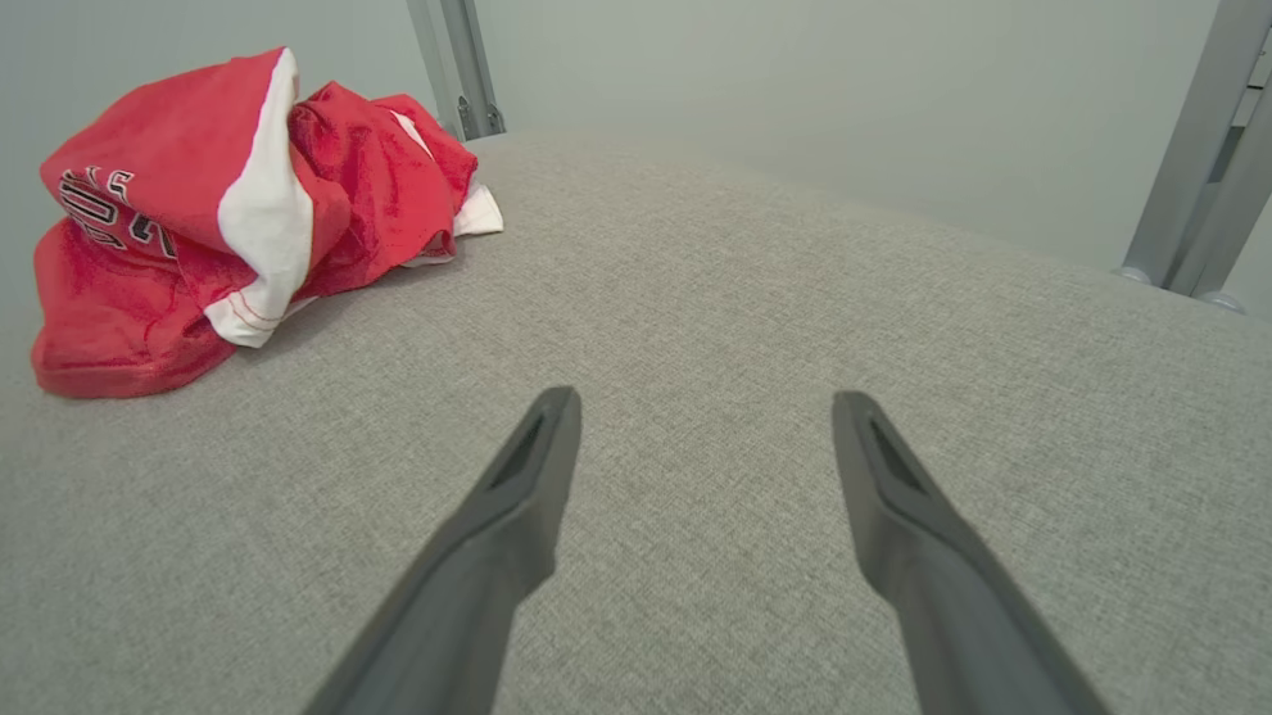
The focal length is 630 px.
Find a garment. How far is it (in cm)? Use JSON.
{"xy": [247, 198], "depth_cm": 27.1}
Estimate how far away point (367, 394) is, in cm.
25.3
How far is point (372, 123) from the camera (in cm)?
35.3
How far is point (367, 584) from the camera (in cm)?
18.6
